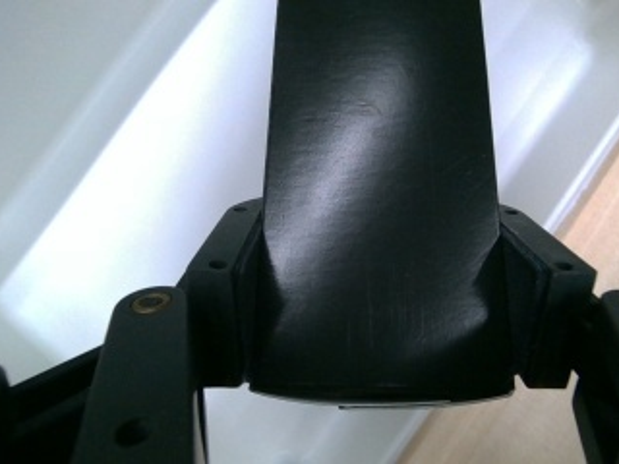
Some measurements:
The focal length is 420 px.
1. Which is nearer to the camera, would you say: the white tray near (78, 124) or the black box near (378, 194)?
The black box.
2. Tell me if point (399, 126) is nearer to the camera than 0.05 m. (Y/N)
N.
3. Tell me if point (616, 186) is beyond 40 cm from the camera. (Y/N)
N.
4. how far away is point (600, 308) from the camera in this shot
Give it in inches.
2.7 in.
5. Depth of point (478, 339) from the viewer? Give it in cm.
8.6 cm.
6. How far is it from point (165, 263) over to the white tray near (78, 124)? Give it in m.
0.081 m.
